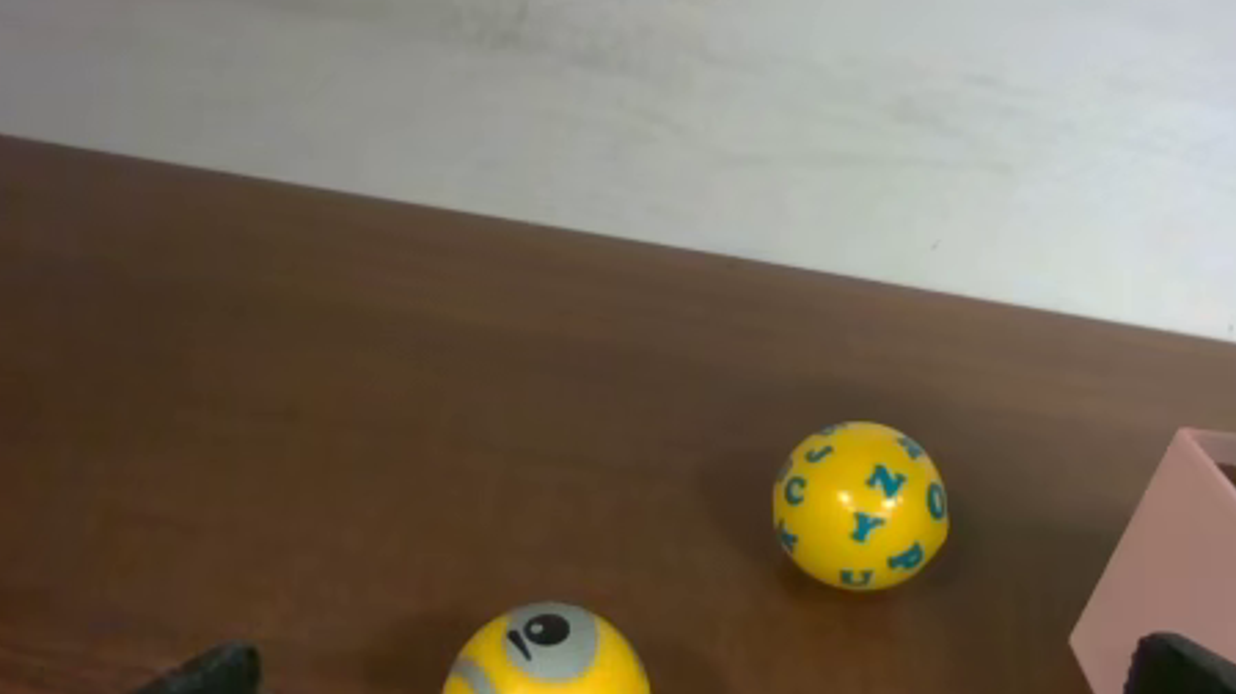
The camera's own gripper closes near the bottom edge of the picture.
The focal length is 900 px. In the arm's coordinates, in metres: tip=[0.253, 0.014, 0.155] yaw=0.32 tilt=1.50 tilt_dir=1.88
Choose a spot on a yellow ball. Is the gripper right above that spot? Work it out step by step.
Yellow ball: at (549, 684)
Where the gripper would land: below the picture
Error right in the picture ≈ -0.023 m
Error up in the picture ≈ 0.091 m
Picture right, in the arm's axes = (cos(yaw), sin(yaw)) = (cos(0.32), sin(0.32)) = (0.949, 0.315)
Picture up, in the arm's axes = (-sin(yaw), cos(yaw)) = (-0.315, 0.949)
Move = error right * picture right + error up * picture up = -0.023 * (0.949, 0.315) + 0.091 * (-0.315, 0.949) = (-0.050, 0.079) m
Goal = tip + move = (0.253, 0.014) + (-0.050, 0.079) = (0.203, 0.093) m
Distance to move = sqrt((-0.050)^2 + 0.079^2) = 0.093 m
Lined up (within 0.02 m)? 0.093 >= 0.02, so no
